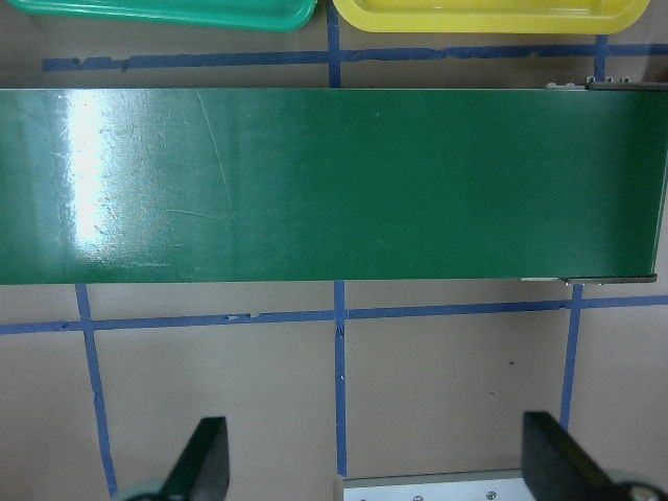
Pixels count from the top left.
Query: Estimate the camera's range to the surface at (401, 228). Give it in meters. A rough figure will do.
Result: 0.38 meters
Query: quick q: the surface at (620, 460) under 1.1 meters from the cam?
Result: Yes
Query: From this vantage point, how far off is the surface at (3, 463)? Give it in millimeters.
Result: 503 millimeters
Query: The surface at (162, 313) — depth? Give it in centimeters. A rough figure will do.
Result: 47 centimeters
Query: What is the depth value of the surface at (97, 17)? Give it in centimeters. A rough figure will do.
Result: 38 centimeters
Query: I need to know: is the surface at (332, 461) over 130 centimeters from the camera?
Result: No
